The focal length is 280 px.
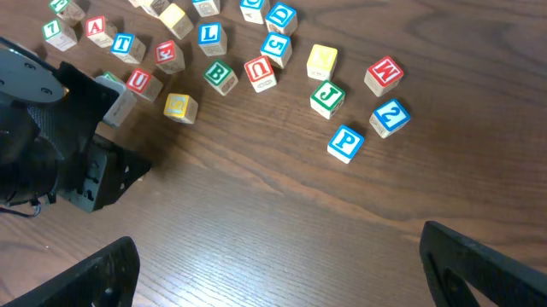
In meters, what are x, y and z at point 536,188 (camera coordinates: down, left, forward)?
(0.038, -0.284, 0.294)

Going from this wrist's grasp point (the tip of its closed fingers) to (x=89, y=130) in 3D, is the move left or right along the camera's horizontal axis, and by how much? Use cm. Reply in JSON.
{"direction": "left", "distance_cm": 17.4}

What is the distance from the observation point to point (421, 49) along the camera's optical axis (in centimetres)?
34.7

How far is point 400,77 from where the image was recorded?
12.36 inches

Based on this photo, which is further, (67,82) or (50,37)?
(50,37)

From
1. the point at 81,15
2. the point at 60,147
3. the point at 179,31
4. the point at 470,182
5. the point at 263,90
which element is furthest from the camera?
the point at 81,15

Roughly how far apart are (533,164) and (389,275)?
0.20m

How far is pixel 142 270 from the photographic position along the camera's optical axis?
1.147ft

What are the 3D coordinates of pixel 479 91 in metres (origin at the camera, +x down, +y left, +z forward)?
(-0.072, -0.246, 0.324)

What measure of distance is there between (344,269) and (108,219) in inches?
12.24

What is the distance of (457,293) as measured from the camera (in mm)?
81

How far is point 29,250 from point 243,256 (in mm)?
308

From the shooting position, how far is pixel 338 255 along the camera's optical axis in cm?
31.4

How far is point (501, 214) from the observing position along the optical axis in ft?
0.97

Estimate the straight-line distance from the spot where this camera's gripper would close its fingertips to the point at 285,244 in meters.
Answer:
0.24

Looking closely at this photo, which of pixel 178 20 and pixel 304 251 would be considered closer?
pixel 304 251

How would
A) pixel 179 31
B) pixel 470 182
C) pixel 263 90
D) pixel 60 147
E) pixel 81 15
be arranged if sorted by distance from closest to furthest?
pixel 60 147 → pixel 470 182 → pixel 263 90 → pixel 179 31 → pixel 81 15

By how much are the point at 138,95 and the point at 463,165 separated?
0.43 meters

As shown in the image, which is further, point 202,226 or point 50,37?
point 50,37

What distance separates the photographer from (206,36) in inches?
14.53

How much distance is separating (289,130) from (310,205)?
0.323 feet

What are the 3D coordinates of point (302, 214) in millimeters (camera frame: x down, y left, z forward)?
(74, -37, 330)

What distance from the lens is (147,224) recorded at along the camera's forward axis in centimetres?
36.1

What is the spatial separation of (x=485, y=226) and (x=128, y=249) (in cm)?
34.8

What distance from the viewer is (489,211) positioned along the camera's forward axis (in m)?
0.30

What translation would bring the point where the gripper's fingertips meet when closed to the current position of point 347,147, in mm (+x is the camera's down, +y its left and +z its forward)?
(-40, -85, 212)

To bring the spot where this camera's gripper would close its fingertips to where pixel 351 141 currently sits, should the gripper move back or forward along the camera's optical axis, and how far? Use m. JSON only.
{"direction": "forward", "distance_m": 0.212}
